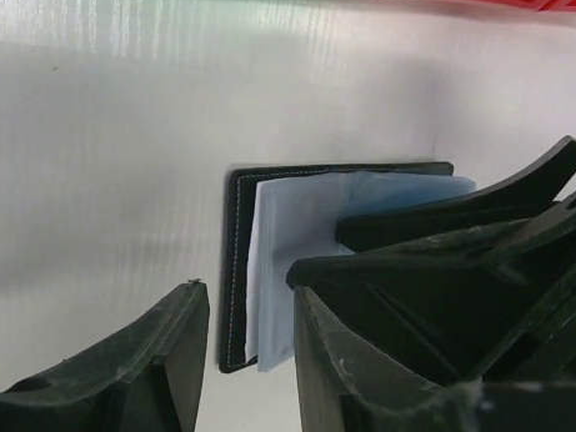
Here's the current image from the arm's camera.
[request] Looking at this photo, would you say pixel 384,280 is nearer to the camera than pixel 249,237? Return a boolean.
[reply] true
[request] What's the depth to pixel 214,40? (Unit: mm)
[reply] The camera is 201mm from pixel 214,40.
[request] Depth estimate for pixel 4,266, please. (Unit: mm)
[reply] The camera is 175mm from pixel 4,266.
[request] Could you check which is nearer to the camera, pixel 450,338 or pixel 40,391?
[reply] I'd say pixel 40,391.
